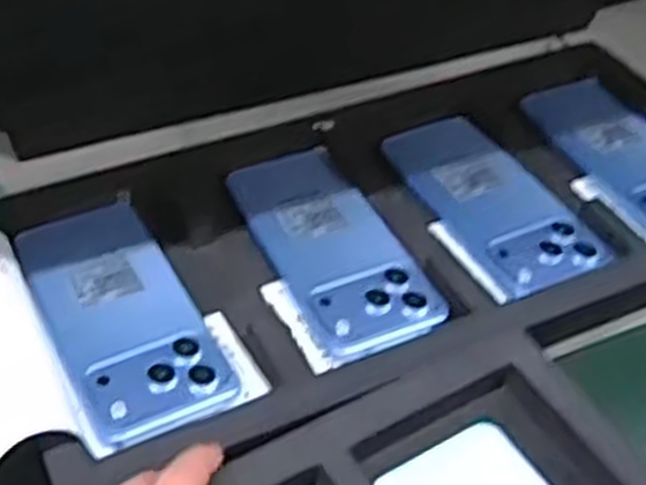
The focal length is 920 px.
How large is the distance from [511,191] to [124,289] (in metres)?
0.250

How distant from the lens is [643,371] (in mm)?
527

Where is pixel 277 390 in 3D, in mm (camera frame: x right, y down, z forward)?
(-23, 76, 470)

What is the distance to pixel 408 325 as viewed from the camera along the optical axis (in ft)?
1.654

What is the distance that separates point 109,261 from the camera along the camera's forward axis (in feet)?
1.670

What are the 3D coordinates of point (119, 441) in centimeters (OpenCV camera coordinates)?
(-9.7, 9.5, 43.6)

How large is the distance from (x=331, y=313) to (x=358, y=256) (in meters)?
0.047

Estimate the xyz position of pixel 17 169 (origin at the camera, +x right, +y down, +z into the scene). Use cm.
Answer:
(-19.5, -4.7, 58.4)

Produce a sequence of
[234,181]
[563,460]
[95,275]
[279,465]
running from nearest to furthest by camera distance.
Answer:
[279,465] → [563,460] → [95,275] → [234,181]

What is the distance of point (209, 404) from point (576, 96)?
0.357 m

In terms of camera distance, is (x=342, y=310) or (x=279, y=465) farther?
(x=342, y=310)

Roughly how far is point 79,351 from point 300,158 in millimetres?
198

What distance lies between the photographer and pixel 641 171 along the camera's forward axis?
606 mm

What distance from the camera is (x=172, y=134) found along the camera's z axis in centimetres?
63.6

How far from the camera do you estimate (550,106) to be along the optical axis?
645 mm

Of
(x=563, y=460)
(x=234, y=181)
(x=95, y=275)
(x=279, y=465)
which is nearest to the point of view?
(x=279, y=465)

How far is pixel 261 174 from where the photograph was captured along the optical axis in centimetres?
57.2

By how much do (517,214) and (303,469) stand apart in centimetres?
24.1

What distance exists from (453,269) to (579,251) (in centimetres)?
7.5

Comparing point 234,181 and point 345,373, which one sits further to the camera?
point 234,181

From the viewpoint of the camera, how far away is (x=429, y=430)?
1.450 ft

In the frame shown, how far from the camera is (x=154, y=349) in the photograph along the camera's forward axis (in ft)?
1.527

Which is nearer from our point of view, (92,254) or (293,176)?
(92,254)
